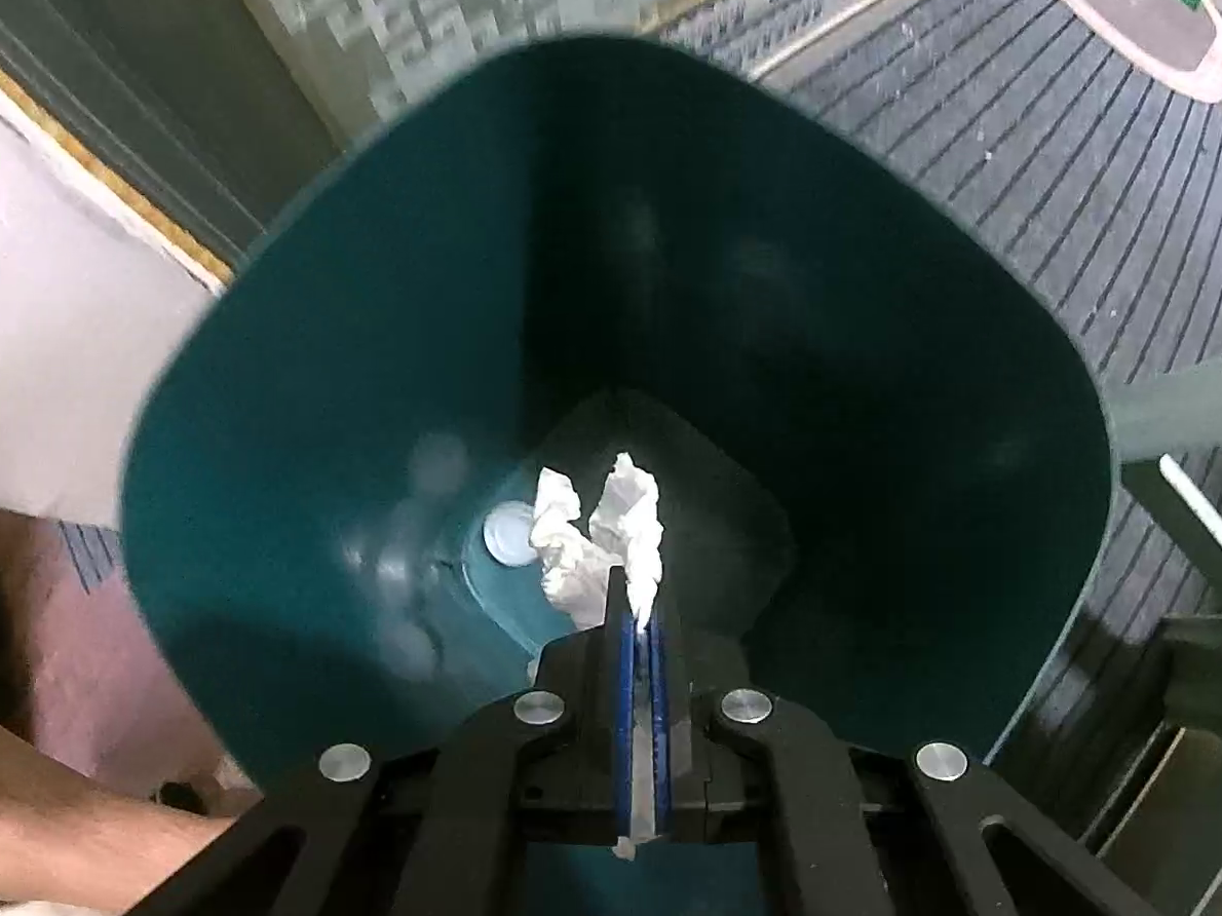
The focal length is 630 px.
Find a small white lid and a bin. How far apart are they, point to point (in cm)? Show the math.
Small white lid: at (508, 533), depth ~ 39.1 cm
Bin: at (334, 364), depth ~ 19.9 cm
Gap in the image plane ~ 9.4 cm
Depth gap = 39.1 - 19.9 = 19.2 cm
Straight-line distance = sqrt(gap in the image plane**2 + depth gap**2) = sqrt(9.4**2 + 19.2**2) = 21.4 cm
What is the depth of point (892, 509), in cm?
26.2
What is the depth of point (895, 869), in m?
0.058
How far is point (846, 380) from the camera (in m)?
0.239
